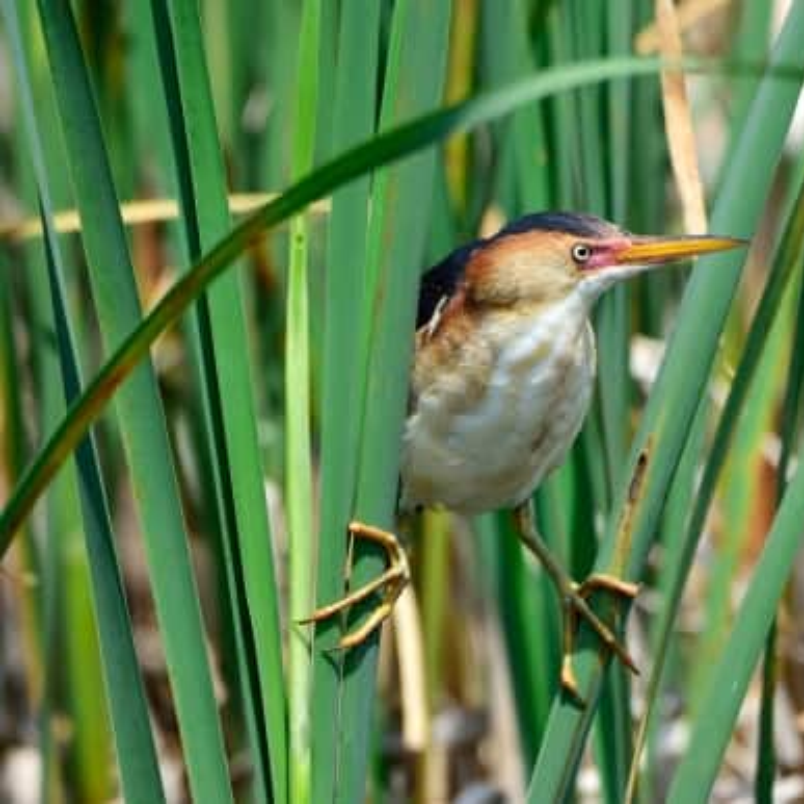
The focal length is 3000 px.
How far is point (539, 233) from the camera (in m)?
0.978
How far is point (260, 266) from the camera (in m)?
1.283
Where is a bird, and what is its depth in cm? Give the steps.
Position in the image: (507, 391)
Edges: (354, 645), (570, 212)
Size in the image = √((570 − 354)² + (645 − 212)²) = 484 px
Actual size ≈ 16.0 cm
Depth = focal length × actual size / size in the image = 3000 × 16.0 / 484 = 99.2 cm
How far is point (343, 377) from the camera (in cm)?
81.3
